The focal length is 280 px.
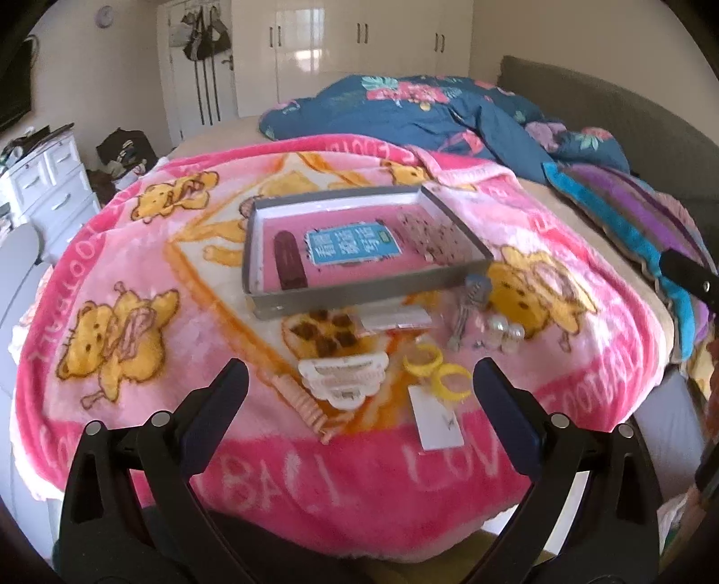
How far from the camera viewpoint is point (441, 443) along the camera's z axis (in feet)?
0.619

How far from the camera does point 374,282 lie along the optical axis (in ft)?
0.964

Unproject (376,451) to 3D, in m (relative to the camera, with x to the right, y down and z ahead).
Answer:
(0.014, 0.134, 0.196)

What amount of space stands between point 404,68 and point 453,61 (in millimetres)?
573

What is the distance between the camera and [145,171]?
4.425ft

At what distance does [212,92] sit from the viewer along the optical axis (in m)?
2.245

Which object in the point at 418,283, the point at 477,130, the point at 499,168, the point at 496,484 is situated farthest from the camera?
the point at 477,130

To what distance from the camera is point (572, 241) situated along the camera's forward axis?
1.382 feet

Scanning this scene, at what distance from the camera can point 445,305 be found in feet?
1.041

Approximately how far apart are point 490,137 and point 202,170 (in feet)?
2.575

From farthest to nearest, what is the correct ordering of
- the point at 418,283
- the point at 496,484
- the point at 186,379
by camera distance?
1. the point at 418,283
2. the point at 186,379
3. the point at 496,484

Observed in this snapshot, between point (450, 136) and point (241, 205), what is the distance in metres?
0.587

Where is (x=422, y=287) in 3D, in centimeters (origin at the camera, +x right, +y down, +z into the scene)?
(7.5, 0.2, 32.4)

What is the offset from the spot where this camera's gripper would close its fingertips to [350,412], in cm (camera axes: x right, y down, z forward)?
(-0.7, 7.3, 8.9)

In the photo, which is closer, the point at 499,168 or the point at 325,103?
the point at 499,168

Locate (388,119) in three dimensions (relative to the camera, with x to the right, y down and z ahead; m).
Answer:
(0.073, -0.419, 0.602)

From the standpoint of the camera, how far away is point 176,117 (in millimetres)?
2286

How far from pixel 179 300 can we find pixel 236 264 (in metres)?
0.095

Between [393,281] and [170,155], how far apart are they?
1.116 m

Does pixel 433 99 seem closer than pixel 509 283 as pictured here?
No

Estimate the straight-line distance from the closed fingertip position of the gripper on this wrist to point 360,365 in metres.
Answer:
0.102

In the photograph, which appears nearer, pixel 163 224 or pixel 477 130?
pixel 163 224

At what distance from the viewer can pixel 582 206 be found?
1.794 ft

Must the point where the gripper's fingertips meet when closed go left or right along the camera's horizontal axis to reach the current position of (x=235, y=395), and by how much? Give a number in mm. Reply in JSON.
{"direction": "left", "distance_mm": 46}

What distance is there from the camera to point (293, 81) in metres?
2.015

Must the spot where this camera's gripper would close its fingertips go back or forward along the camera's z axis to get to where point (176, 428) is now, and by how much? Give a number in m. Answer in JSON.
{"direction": "back", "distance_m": 0.072}

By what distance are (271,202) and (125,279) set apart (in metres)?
0.279
